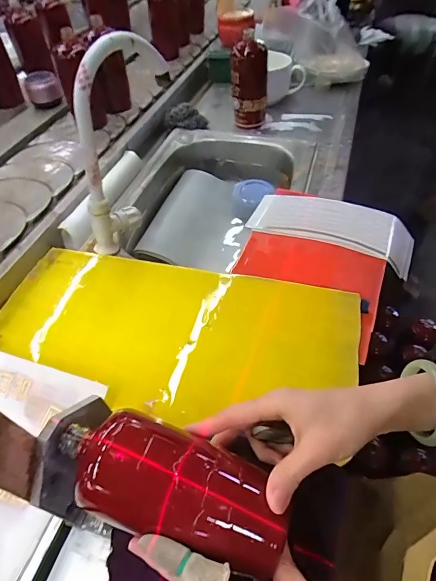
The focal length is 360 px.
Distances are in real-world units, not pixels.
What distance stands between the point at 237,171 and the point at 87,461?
0.758m

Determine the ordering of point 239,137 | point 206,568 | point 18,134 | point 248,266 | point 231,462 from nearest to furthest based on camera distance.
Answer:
point 206,568 < point 231,462 < point 248,266 < point 239,137 < point 18,134

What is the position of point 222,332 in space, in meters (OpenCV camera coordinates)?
(0.006, 0.056, 0.490)

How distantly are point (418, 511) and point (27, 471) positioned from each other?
416 mm

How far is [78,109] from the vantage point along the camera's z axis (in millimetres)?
487

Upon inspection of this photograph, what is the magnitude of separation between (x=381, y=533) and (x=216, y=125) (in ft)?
3.302

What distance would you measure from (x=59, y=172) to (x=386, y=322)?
941 millimetres

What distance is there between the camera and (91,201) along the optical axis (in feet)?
1.833

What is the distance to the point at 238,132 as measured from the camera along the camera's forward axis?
881 mm

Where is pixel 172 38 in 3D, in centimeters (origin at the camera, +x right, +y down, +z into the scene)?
(-14.1, -77.5, 111.8)

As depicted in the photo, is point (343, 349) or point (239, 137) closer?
point (343, 349)

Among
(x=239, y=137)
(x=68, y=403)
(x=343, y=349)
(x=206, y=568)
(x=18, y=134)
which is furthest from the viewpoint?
(x=18, y=134)

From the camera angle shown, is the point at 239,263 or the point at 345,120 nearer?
the point at 239,263

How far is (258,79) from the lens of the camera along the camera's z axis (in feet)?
2.680

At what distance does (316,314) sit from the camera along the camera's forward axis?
1.649 ft

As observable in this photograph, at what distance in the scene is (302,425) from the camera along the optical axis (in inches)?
11.69

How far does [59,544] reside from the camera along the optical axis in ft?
1.129

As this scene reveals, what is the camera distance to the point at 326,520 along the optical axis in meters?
0.440

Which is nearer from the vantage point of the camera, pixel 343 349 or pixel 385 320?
pixel 343 349

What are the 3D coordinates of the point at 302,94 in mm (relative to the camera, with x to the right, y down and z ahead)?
(226, -526, 978)

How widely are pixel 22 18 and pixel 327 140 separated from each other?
82.3 cm

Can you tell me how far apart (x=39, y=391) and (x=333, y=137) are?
2.665 ft

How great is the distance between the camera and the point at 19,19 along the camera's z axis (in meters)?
0.918
